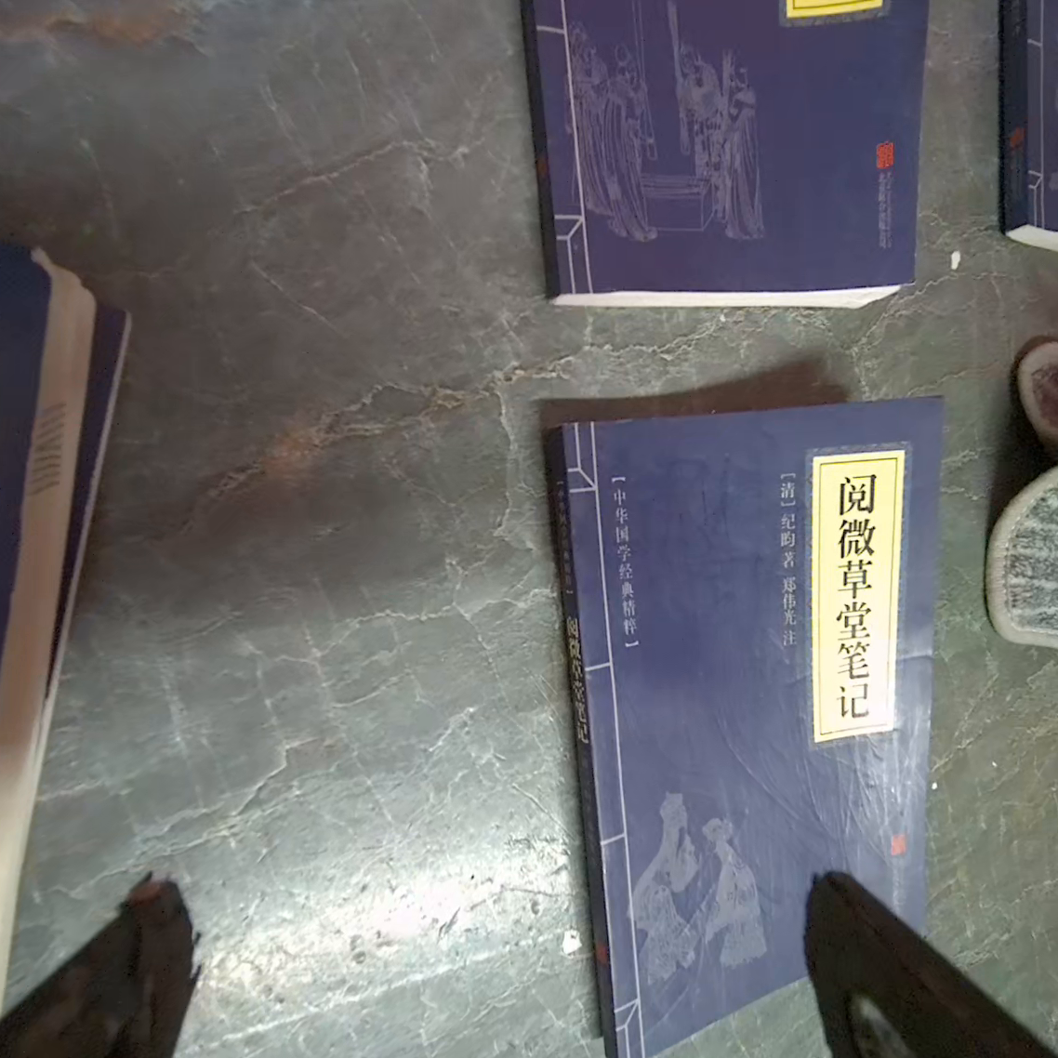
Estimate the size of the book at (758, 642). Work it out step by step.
Real size: about 18.6 cm
Edges: (742, 413), (783, 987)
Apparent size = sqrt((783 - 742)^2 + (987 - 413)^2) = 575 px
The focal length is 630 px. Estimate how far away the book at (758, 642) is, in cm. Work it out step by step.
Distance = focal length * real size / apparent size = 630 * 18.6 / 575 = 20.4 cm
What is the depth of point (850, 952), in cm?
8.4
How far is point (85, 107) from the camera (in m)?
0.146
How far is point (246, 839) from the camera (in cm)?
16.2
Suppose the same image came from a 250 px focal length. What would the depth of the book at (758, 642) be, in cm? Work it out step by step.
Distance = focal length * real size / apparent size = 250 * 18.6 / 575 = 8.1 cm
